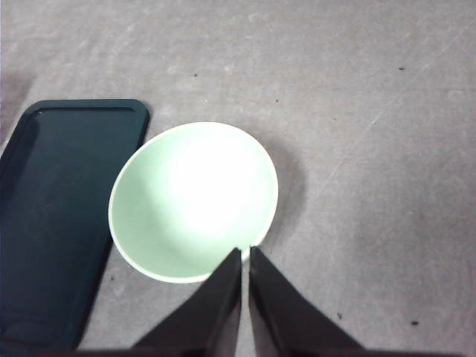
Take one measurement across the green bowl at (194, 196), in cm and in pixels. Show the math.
Actual size ≈ 13.5 cm
Edge pixels: (114, 240), (271, 161)
Size in pixels = √((271 − 114)² + (240 − 161)²) = 176 px
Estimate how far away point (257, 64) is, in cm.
39.1
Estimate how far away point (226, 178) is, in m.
0.330
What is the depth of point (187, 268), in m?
0.269
